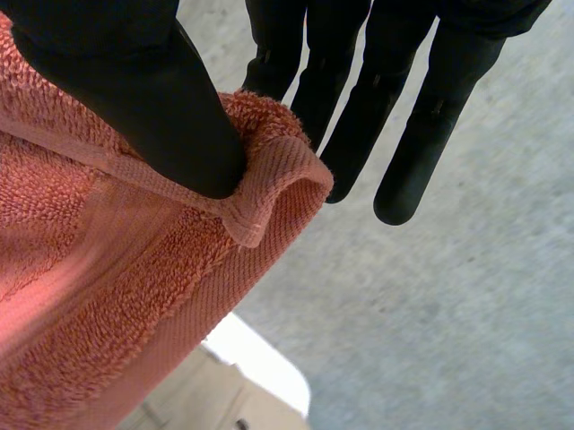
Need to know if the point at (461,232) is further from the camera than the point at (559,64). (Y/N) Answer: Y
In three-dimensional space, how far apart are the point at (477,256) and the point at (409,101)? A rough figure will do. Use a full sentence. Answer: The Euclidean distance from the point at (477,256) to the point at (409,101) measures 289 millimetres.
From the camera, how far is the point at (465,146)? A rough figure will do. Use a full sentence. Answer: From where the picture was taken, the point at (465,146) is about 551 millimetres away.
Depth reading at the point at (510,293)? A rough figure will do. Use a full sentence. Answer: The point at (510,293) appears at a camera distance of 610 millimetres.
In this picture, how far from the camera is the point at (477,256)? A rough figure will do. Use a full sentence. Answer: The depth at the point at (477,256) is 603 millimetres.
